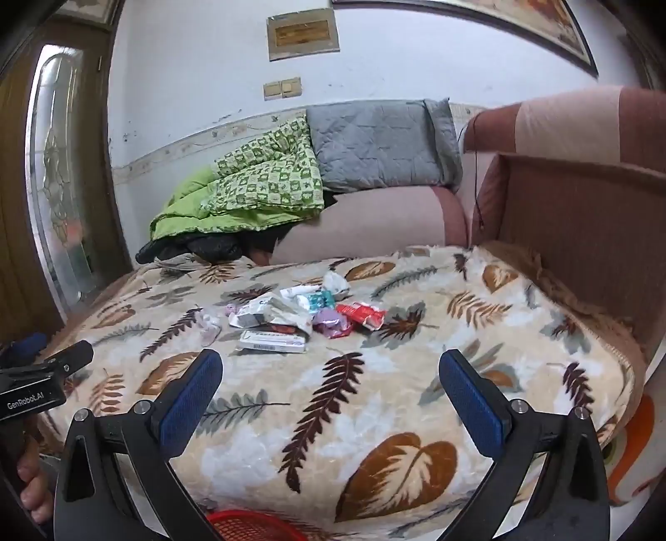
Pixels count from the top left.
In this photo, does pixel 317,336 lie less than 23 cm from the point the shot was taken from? No.
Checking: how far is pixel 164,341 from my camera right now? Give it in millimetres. About 442 mm.
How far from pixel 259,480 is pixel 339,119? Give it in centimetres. About 103.1 cm.
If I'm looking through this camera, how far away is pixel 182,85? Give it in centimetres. About 86.0 cm.
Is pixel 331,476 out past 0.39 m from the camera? No.
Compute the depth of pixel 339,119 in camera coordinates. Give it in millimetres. About 828 mm.
